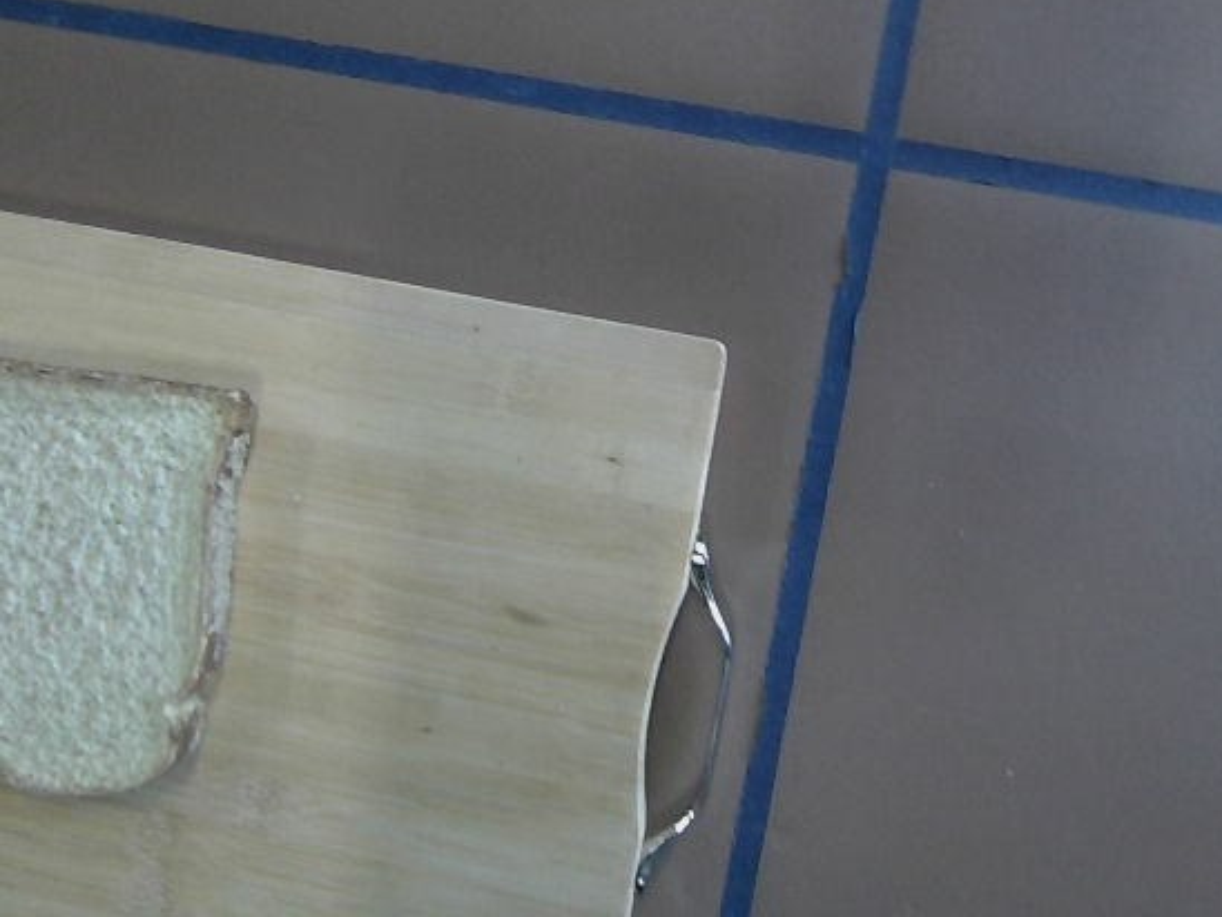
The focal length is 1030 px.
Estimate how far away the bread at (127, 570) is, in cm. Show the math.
Actual size ≈ 13.9 cm
Opposite edges: (127, 378), (127, 788)
Apparent size = 788 - 378 = 410 px
Depth = focal length * actual size / apparent size = 1030 * 13.9 / 410 = 34.9 cm
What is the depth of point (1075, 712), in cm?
34.0
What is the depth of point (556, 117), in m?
0.351
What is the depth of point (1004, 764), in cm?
34.2
